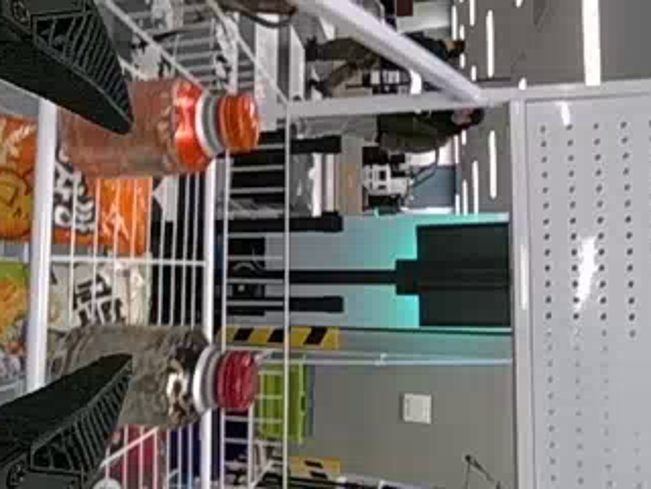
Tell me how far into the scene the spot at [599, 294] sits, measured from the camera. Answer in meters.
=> About 0.443m
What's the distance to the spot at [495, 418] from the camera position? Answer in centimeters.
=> About 193.9cm
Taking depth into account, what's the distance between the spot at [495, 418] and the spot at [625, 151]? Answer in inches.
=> About 69.8in
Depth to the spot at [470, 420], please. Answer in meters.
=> About 1.964m
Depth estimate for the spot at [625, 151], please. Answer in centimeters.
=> About 44.5cm
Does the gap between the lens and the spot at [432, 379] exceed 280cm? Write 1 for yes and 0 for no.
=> 0
